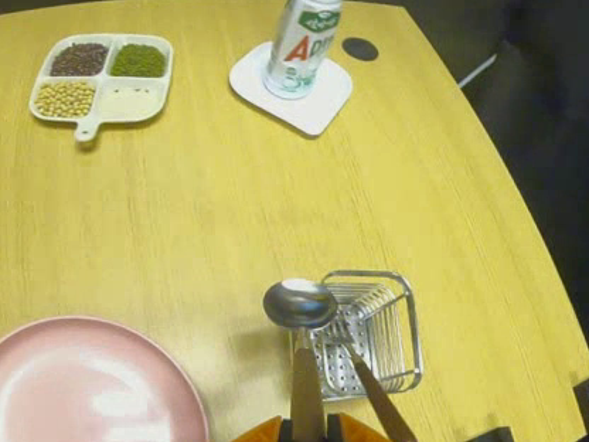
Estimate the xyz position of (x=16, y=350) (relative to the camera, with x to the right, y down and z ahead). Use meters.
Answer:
(-0.227, 0.116, 0.314)

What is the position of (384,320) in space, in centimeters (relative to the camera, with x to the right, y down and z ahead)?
(8.1, 10.4, 40.7)

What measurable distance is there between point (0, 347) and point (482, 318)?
0.46 metres

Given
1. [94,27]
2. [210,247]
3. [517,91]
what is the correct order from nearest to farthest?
[210,247] < [94,27] < [517,91]

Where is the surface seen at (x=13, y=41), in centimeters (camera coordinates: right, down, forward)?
(-40.5, -29.9, 53.2)

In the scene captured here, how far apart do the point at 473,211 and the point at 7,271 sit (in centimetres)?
51.7

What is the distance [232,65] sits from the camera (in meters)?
0.59

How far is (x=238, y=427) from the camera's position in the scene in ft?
1.13

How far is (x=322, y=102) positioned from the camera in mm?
572

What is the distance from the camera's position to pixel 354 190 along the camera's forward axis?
0.51 m

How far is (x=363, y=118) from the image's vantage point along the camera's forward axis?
587mm

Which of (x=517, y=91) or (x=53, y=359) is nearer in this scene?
(x=53, y=359)

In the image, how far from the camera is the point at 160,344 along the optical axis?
1.209 feet

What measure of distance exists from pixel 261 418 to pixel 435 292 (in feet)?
0.76

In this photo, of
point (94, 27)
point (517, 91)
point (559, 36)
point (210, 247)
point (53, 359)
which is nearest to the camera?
point (53, 359)

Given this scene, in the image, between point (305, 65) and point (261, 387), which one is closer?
point (261, 387)

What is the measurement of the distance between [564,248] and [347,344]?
674 mm

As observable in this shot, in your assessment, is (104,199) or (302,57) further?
(302,57)

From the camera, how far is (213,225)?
44.8 cm

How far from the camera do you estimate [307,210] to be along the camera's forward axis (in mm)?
483

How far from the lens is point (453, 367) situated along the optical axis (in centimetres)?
41.6

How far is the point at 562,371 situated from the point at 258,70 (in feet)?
1.87

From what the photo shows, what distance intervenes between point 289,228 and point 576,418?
16.09 inches
